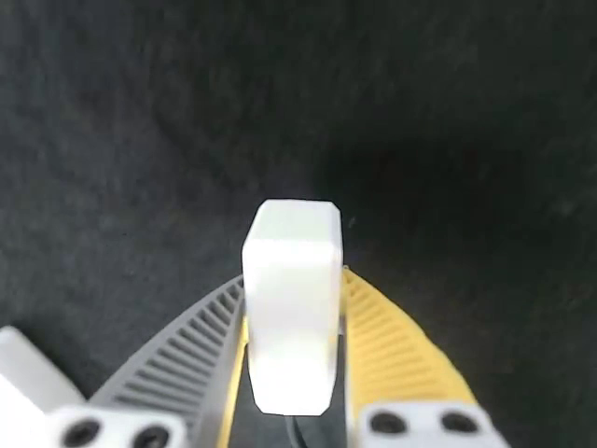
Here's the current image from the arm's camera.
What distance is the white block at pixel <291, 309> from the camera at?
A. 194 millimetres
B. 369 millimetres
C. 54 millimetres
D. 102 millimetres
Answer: D.
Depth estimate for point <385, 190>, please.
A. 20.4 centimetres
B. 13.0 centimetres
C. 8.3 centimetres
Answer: B.
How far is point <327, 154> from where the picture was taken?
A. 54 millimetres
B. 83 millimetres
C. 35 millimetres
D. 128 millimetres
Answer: D.
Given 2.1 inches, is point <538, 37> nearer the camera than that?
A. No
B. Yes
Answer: A.
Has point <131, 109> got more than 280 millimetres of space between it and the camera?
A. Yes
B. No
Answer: B.
